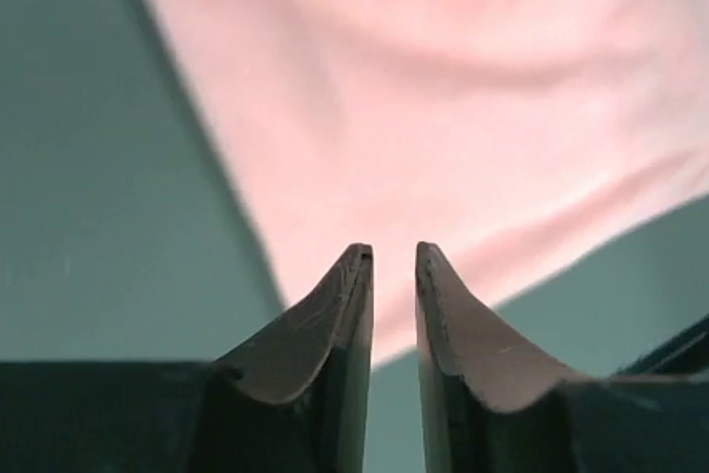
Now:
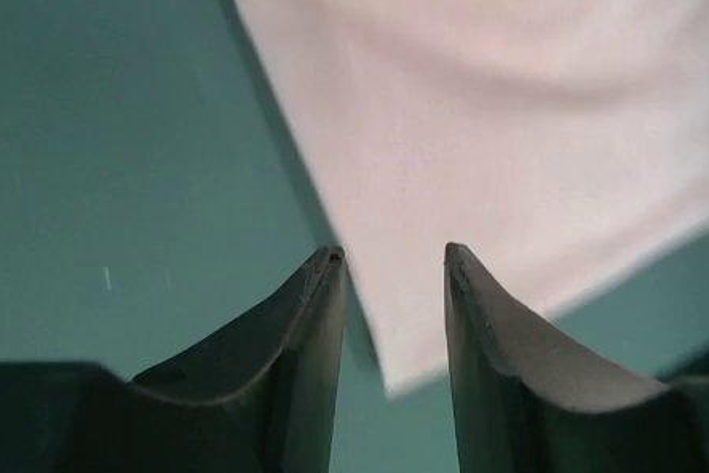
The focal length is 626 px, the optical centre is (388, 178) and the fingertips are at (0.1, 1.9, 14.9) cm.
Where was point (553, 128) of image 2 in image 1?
[488, 110]
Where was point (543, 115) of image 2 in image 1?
[477, 96]
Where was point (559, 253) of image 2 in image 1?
[499, 238]
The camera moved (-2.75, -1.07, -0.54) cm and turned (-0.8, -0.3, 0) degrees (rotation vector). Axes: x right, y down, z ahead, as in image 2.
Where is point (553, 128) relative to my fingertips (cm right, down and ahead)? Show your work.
Same point in image 1: (488, 110)
Lens distortion: small
Without the rotation = (488, 110) rotated by (0.8, 0.3, 0) degrees = (492, 101)
Disparity in x = 492 - 553 = -61 px
Pixels from centre = 492 - 388 = 104 px
Depth = (focal length · move right - pixels from centre · move ahead) / disparity = (626 · (-2.75) - 104 · (-0.54)) / (-61) = (-1721.5 - (-56.16)) / (-61) = -1665.34 / (-61) = 27.3 cm
Right of the camera = (x - centre x) · depth / focal length = (553 - 388) · 27.3 / 626 = 7.2 cm
Down from the camera = (y - centre y) · depth / focal length = (128 - 178) · 27.3 / 626 = -2.2 cm
Offset = (right, down, depth) - fingertips = (7.2, -2.2, 27.3) - (0.1, 1.9, 14.9) = (7.1, -4.1, 12.4) cm
If I closed now, would that point be between the fingertips? no
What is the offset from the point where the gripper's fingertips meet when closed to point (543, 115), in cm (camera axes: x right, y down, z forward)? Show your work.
Same point in image 1: (477, 96)
Lens distortion: small
Without the rotation = (477, 96) rotated by (0.8, 0.3, 0) degrees = (481, 87)
Disparity in x = 481 - 543 = -62 px
Pixels from centre = 481 - 388 = 93 px
Depth = (focal length · move right - pixels from centre · move ahead) / disparity = (626 · (-2.75) - 93 · (-0.54)) / (-62) = (-1721.5 - (-50.22)) / (-62) = -1671.28 / (-62) = 27.0 cm
Right of the camera = (x - centre x) · depth / focal length = (543 - 388) · 27.0 / 626 = 6.7 cm
Down from the camera = (y - centre y) · depth / focal length = (115 - 178) · 27.0 / 626 = -2.7 cm
Offset = (right, down, depth) - fingertips = (6.7, -2.7, 27.0) - (0.1, 1.9, 14.9) = (6.6, -4.6, 12.1) cm
If I closed now, would that point be between the fingertips? no
